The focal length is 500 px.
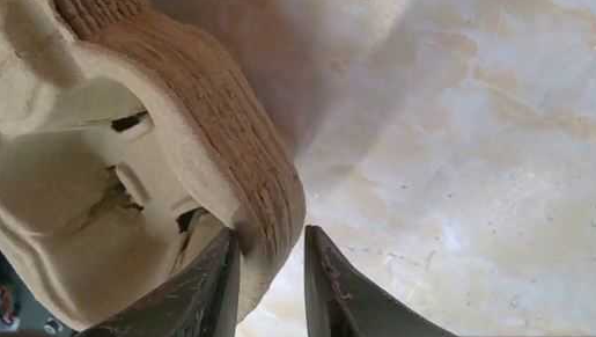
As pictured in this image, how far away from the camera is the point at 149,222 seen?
21.0cm

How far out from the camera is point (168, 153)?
143mm

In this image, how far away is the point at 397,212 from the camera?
0.215m

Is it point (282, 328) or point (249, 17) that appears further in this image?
point (282, 328)

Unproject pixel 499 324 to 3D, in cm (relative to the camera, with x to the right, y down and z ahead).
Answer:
(8.9, 6.9, 22.3)

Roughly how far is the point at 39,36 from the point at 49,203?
69 millimetres

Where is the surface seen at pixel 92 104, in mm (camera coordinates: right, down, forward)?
(-69, -21, 165)

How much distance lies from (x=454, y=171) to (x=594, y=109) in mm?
52

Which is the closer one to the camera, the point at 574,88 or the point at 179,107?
the point at 179,107

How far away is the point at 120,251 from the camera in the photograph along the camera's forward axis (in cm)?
20.3

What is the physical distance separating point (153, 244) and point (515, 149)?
0.148 m

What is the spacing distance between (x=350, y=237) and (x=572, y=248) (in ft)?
0.295

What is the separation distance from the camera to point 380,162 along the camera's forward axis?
0.679 feet

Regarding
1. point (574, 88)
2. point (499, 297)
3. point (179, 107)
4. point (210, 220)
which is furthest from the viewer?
point (499, 297)

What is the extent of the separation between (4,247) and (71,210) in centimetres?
2.7

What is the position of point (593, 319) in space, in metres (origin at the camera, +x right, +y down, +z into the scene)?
(0.119, 0.061, 0.204)

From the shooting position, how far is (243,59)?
0.681ft

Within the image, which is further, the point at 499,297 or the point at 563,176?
the point at 499,297

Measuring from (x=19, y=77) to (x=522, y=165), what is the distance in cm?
17.2

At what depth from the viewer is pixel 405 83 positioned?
0.187 meters

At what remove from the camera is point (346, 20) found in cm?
18.3

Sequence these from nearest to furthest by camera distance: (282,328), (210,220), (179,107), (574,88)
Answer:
(179,107)
(574,88)
(210,220)
(282,328)

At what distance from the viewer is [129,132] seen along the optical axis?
0.196 m
